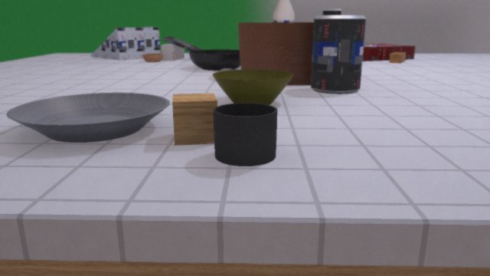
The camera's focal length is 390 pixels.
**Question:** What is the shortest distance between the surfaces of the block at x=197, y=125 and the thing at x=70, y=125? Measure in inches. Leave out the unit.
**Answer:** 0.4

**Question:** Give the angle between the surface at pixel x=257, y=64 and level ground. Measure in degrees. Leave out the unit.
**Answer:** 86

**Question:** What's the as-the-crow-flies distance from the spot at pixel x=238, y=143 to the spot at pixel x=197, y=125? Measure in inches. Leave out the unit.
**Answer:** 2.6

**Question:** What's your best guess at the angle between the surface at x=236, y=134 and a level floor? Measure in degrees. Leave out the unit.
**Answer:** 90

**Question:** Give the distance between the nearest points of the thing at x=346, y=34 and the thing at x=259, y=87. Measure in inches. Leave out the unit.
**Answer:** 2.8

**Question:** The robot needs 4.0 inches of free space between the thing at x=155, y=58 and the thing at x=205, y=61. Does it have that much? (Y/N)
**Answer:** Y

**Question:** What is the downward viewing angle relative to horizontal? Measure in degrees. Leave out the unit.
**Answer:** 17

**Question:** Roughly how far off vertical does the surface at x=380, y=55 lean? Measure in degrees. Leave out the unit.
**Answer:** 0

